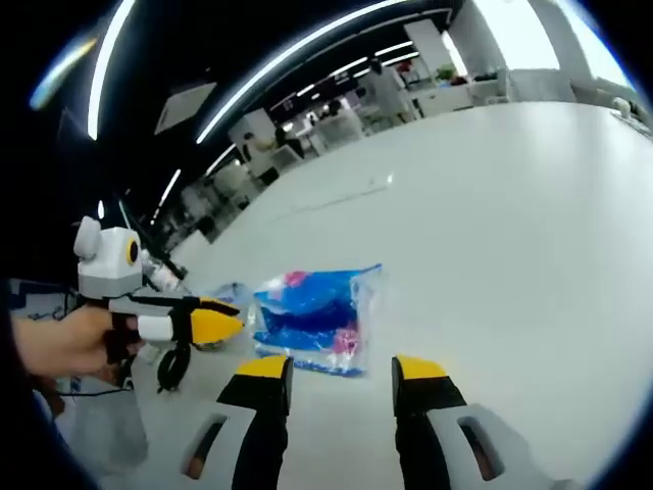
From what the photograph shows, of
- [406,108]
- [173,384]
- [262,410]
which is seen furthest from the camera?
[406,108]

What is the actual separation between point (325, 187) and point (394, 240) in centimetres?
33.4

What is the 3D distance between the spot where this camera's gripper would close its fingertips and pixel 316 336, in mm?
64

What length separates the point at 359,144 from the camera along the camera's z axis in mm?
780

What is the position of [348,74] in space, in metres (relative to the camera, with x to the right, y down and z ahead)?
(0.155, -2.564, 2.255)

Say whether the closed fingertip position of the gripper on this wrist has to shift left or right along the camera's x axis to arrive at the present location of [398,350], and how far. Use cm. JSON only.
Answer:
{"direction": "right", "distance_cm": 3.3}

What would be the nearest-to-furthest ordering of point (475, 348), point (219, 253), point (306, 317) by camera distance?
point (475, 348) → point (306, 317) → point (219, 253)

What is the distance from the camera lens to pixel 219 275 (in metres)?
0.455

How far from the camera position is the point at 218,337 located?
0.504 feet

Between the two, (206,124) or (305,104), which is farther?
(206,124)

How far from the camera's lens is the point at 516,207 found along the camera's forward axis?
17.2 centimetres

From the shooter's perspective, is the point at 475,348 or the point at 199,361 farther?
the point at 199,361

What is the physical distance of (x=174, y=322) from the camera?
128 mm

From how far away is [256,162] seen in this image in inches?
116.74

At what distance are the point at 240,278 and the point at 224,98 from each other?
171.76 inches

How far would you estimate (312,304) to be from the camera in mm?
189

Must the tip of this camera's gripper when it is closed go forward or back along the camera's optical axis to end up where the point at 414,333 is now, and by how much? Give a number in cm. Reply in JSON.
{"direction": "forward", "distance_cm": 1.9}

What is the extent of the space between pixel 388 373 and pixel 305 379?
71mm

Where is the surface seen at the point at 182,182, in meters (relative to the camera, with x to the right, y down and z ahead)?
(-3.644, -1.709, 3.886)

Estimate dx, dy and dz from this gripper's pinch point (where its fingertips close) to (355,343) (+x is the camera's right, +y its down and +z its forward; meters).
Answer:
(0.003, 0.013, 0.029)

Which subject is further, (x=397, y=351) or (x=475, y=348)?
(x=397, y=351)

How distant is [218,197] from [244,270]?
502.2 centimetres

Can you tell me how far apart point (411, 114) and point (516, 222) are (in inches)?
107.60

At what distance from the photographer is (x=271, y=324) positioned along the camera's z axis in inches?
8.43

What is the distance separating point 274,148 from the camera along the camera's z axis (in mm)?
2771

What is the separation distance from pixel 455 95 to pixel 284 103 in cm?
259.0

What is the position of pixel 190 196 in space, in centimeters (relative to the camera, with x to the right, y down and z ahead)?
(-350.0, -139.2, 412.7)
